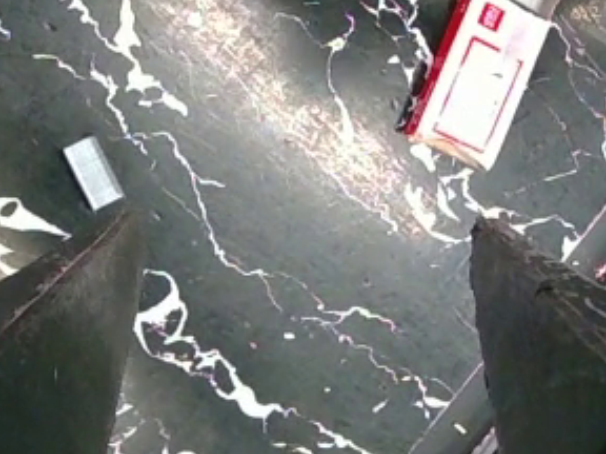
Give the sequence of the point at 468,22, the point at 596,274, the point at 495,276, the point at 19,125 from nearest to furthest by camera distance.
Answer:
the point at 495,276 → the point at 19,125 → the point at 468,22 → the point at 596,274

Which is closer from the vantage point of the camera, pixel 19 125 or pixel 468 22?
pixel 19 125

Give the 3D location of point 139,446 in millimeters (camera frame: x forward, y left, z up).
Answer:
(335, 64, -85)

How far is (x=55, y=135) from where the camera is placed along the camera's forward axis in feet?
0.979

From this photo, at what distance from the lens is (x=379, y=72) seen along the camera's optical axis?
33.1 centimetres

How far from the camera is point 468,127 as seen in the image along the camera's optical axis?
13.21 inches

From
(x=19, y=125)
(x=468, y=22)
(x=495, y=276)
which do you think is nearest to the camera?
(x=495, y=276)

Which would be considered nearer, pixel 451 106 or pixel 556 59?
pixel 451 106

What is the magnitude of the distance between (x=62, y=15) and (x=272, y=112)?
87mm

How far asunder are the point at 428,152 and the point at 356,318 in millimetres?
76

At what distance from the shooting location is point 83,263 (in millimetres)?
118

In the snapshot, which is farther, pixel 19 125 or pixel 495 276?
pixel 19 125

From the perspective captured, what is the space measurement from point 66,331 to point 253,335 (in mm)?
232

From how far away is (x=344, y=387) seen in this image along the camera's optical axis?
35.7 cm

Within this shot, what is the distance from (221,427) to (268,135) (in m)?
0.120

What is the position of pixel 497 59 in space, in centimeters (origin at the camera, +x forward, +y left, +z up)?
(33.3, -8.0, 6.9)

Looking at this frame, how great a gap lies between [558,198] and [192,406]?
183mm

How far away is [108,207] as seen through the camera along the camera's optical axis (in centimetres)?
30.9

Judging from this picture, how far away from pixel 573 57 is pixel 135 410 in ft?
0.779

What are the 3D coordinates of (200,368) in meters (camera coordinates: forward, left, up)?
(0.335, 0.040, -0.056)

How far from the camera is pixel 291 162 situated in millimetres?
328

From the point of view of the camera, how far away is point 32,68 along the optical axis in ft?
0.954

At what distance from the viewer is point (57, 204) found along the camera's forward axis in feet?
0.998
